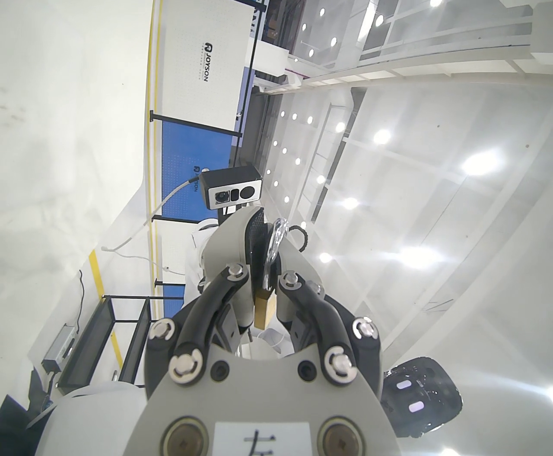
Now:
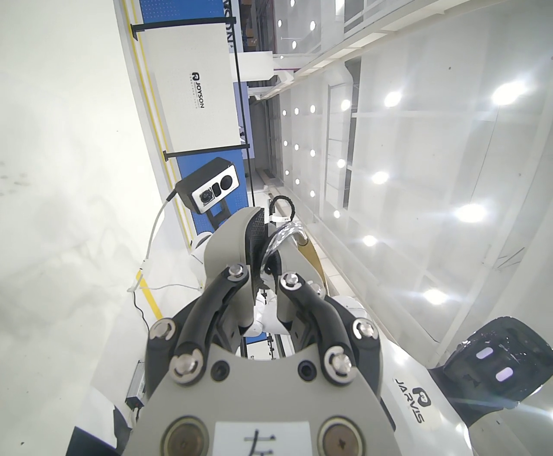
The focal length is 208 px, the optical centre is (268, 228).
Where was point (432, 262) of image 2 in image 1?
[373, 291]
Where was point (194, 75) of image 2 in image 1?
[207, 46]
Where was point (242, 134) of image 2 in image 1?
[237, 120]
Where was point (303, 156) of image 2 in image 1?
[287, 161]
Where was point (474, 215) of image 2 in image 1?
[418, 259]
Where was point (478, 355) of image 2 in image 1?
[398, 385]
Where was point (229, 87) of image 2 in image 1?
[239, 70]
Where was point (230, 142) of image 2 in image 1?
[223, 125]
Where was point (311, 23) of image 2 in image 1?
[333, 38]
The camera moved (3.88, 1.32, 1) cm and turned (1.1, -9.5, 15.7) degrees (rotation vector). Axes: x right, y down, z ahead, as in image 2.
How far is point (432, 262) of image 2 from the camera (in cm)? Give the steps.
Match in image 1: (373, 291)
Lens distortion: small
With the camera's turn undone = (373, 291) rotated by (-1.1, 9.5, -15.7) degrees = (437, 263)
Parallax in x = 437 - 432 = 5 px, too small to triangulate
Estimated depth: about 430.3 cm
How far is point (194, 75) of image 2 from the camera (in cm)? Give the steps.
Match in image 1: (207, 46)
Lens distortion: too large to triangulate
Estimated depth: about 220.8 cm
